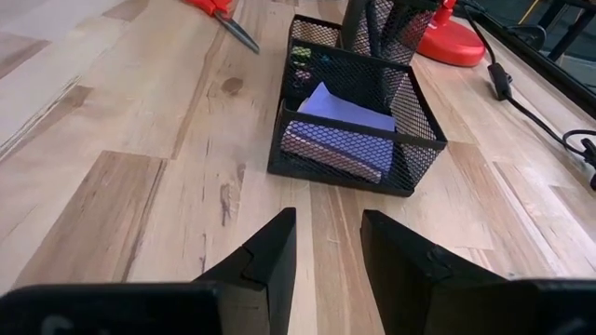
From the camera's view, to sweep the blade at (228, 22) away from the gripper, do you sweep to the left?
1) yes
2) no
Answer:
1)
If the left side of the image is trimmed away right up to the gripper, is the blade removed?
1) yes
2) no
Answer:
1)
